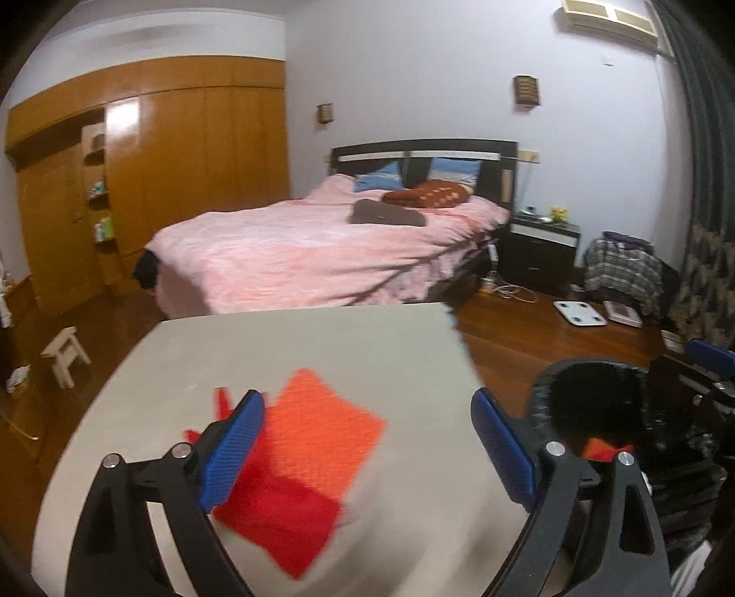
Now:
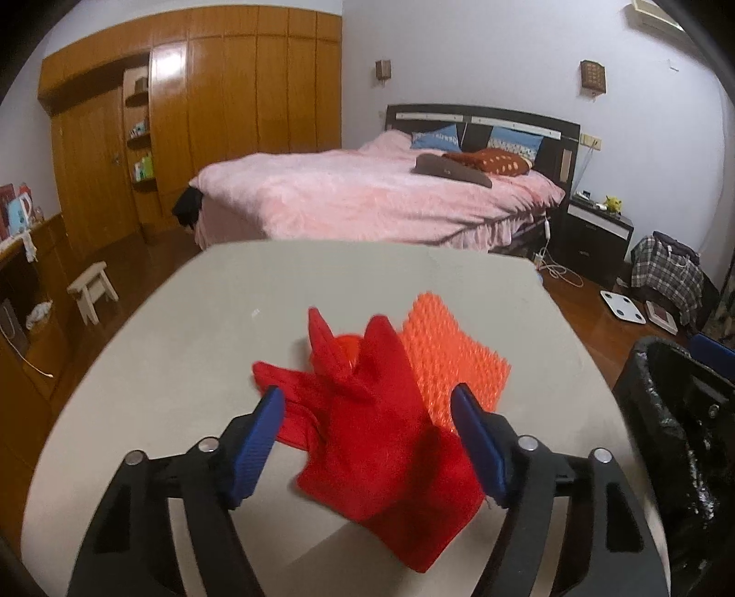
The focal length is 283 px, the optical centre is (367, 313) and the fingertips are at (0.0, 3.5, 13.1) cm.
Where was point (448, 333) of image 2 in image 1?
[319, 402]
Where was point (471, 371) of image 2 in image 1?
[338, 433]
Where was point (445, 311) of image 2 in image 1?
[319, 381]
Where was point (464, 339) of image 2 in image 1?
[335, 405]
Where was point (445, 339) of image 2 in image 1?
[315, 407]
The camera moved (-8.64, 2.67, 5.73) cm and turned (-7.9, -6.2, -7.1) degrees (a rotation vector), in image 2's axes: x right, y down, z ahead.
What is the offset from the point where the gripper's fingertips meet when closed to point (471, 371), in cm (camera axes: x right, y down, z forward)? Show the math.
In image 1: (338, 433)
Lens distortion: too large to triangulate
Depth ≈ 19.4 cm
Right of the camera ≈ 7.6 cm
Down from the camera ≈ 4.3 cm
From the fingertips = (right, down, depth) - fingertips = (7.6, 4.3, 19.4) - (0.0, 3.5, 13.1) = (7.6, 0.8, 6.3) cm
Between the fingers? no
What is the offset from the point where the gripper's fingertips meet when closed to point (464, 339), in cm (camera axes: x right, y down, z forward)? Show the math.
In image 1: (335, 405)
Lens distortion: small
Corrected for the turn = (335, 405) rotated by (7.9, 6.2, 7.1) degrees = (358, 360)
Shift in x = 358 - 464 = -106 px
Pixels from centre = 358 - 367 = -9 px
Depth = (focal length * move right - pixels from centre * move ahead) / shift = (283 * (-8.64) - (-9) * 5.73) / (-106) = (-2445.12 - (-51.57)) / (-106) = -2393.55 / (-106) = 22.6 cm
Right of the camera ≈ 8.1 cm
Down from the camera ≈ 2.2 cm
From the fingertips = (right, down, depth) - fingertips = (8.1, 2.2, 22.6) - (0.0, 3.5, 13.1) = (8.1, -1.3, 9.5) cm
Between the fingers? no
